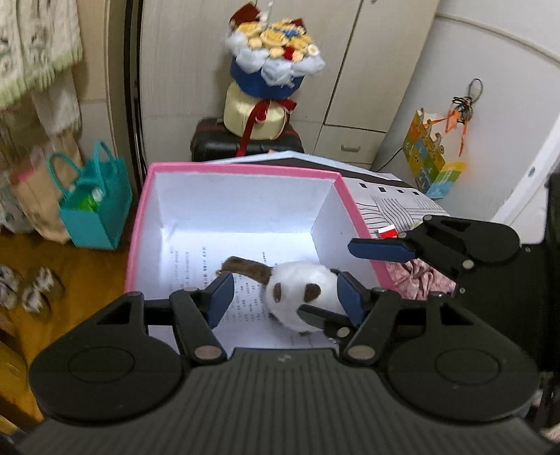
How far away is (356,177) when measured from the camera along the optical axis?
0.538 meters

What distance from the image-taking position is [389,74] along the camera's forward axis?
2.984ft

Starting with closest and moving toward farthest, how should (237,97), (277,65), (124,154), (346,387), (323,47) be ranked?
(346,387), (277,65), (237,97), (323,47), (124,154)

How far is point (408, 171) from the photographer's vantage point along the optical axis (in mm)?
1037

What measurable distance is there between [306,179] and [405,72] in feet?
3.232

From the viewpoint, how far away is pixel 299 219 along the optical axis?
1.115 feet

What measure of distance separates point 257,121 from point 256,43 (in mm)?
236

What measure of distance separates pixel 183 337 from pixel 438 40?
126.4cm

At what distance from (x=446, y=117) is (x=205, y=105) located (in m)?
0.855

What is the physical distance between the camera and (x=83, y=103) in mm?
762

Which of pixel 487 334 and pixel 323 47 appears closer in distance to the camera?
pixel 487 334

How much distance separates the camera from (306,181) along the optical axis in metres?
0.293

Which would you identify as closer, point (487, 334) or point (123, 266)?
point (487, 334)

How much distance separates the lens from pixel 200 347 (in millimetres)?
61

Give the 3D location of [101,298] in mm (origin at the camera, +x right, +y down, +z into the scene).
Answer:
(-723, 329, 821)

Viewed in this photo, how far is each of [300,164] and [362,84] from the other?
26.38 inches

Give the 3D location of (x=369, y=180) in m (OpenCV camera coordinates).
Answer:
(0.192, -0.079, 0.553)

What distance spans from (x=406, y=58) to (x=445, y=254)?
106.8cm

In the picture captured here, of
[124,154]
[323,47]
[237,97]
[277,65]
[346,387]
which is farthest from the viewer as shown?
[124,154]

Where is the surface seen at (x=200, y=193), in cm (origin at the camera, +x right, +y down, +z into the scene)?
(-9.1, -2.5, 28.0)

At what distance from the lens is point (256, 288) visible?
296 mm

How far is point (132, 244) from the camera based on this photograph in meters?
0.180

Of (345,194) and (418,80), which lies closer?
(345,194)
